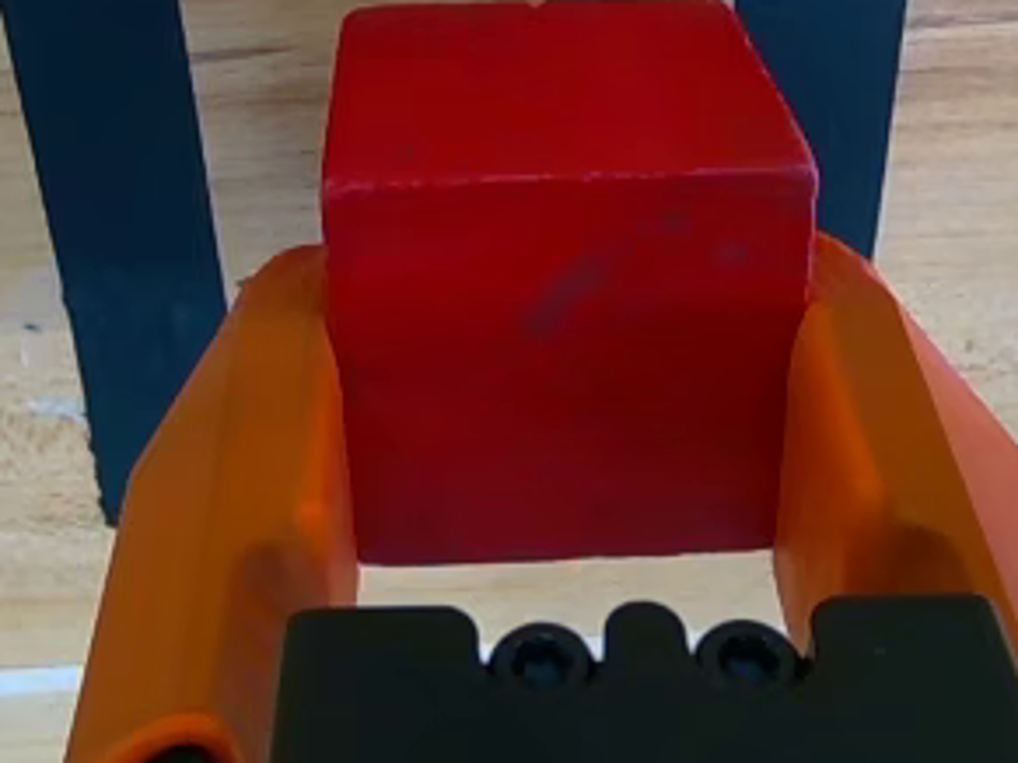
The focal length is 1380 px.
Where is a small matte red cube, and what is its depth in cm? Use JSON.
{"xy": [564, 183], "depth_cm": 10.8}
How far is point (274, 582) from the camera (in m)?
0.095
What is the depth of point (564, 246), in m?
0.111
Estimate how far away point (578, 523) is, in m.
0.124
